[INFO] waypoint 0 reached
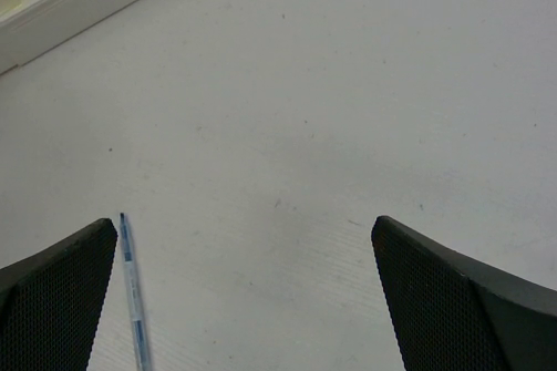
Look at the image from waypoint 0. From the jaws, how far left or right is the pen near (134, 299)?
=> 9.1 cm to the left.
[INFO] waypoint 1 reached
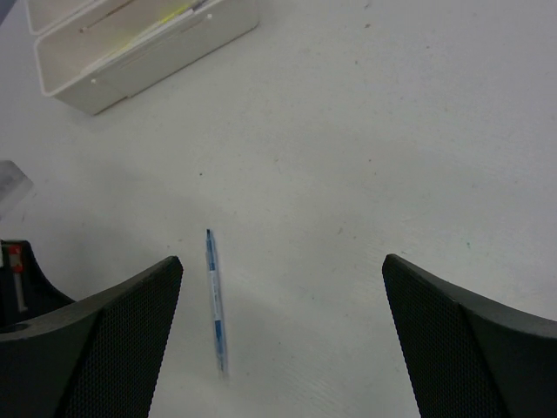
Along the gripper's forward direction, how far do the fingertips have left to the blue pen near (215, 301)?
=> 6.7 cm.
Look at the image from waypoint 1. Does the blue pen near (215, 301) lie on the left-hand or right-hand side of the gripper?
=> Left.
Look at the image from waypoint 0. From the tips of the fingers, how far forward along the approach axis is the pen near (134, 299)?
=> 6.1 cm.
